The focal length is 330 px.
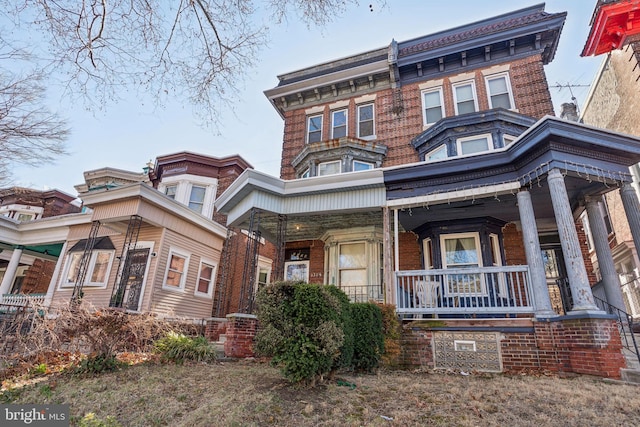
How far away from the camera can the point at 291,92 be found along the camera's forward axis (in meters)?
13.6

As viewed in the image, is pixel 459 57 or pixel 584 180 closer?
pixel 584 180

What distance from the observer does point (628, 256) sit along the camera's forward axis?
11.4 metres

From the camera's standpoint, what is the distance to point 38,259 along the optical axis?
1759cm

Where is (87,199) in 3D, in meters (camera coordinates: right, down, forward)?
(-8.06, -0.49, 11.61)

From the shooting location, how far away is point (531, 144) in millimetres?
6750

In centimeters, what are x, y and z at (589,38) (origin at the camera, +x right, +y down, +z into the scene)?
(984, -639, 1223)

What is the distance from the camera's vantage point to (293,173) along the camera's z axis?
1278 centimetres

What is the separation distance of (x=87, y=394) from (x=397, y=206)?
6.84 metres

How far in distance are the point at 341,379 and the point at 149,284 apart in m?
8.56

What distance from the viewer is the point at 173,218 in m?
12.0

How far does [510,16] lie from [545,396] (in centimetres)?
1217

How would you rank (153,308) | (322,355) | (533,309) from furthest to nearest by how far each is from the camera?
(153,308) > (533,309) > (322,355)

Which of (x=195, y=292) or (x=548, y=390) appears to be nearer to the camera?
(x=548, y=390)

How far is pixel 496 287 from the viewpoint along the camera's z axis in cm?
869

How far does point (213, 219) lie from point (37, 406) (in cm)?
1084

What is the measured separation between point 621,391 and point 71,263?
16.1 metres

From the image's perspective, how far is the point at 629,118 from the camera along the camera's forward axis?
11.8 m

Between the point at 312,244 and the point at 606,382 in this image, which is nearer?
the point at 606,382

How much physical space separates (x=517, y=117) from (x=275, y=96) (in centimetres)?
889

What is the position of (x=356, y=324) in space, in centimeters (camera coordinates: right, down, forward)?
(61, 186, 561)

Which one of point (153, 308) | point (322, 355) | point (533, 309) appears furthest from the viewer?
point (153, 308)

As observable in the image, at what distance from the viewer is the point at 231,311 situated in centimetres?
1309
